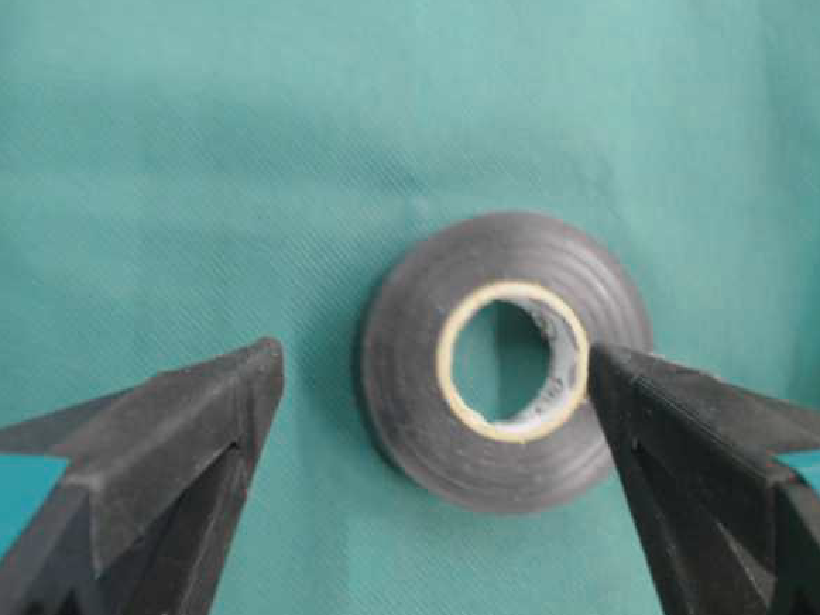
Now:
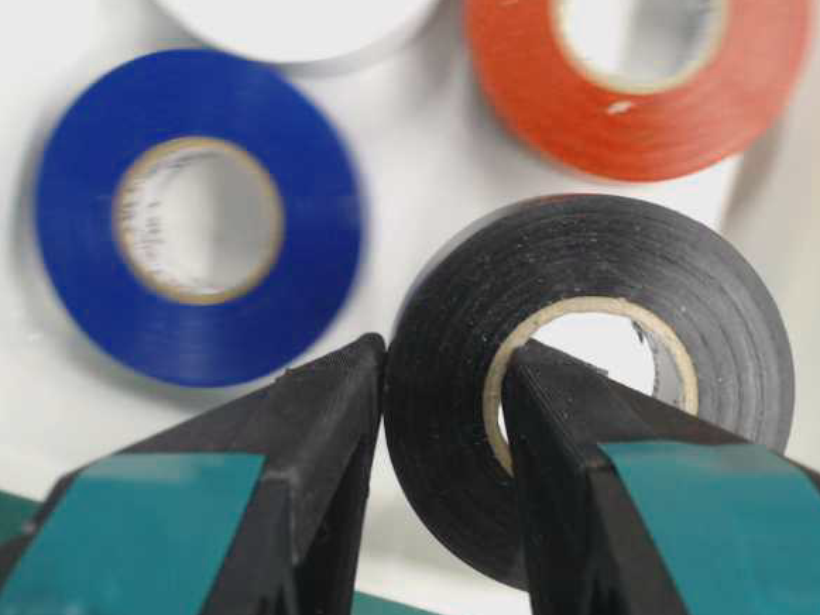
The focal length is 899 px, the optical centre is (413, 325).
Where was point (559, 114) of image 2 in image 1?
out of view
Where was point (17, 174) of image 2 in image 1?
out of view
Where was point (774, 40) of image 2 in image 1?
out of view
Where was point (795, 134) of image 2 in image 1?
out of view
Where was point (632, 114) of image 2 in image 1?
out of view
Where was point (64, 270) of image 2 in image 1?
out of view
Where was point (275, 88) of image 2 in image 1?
out of view
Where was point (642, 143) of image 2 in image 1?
out of view
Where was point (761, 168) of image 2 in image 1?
out of view
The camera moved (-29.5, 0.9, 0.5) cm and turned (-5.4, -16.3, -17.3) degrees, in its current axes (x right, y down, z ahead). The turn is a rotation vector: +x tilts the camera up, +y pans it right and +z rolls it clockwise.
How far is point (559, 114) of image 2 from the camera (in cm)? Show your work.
Same point in image 1: out of view, so can't triangulate
Estimated depth ≈ 19.3 cm
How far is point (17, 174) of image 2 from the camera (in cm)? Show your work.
Same point in image 1: out of view, so can't triangulate
Estimated depth ≈ 21.5 cm
